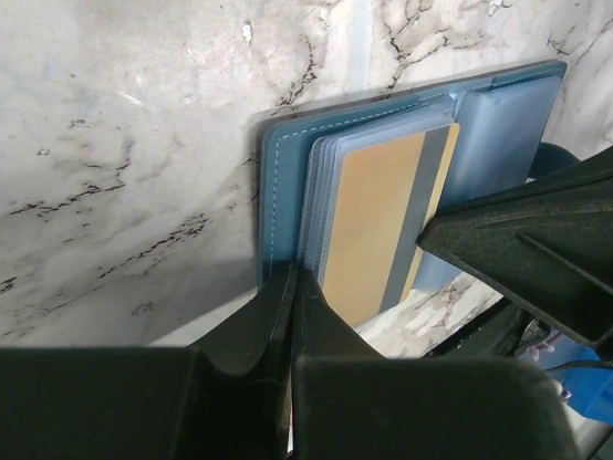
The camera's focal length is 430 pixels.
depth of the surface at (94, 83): 88 millimetres.
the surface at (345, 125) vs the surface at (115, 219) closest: The surface at (115, 219).
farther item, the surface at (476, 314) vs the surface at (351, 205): The surface at (476, 314).
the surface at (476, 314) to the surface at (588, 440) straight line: 2652 millimetres.
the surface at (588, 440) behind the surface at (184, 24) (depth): 2208 millimetres.
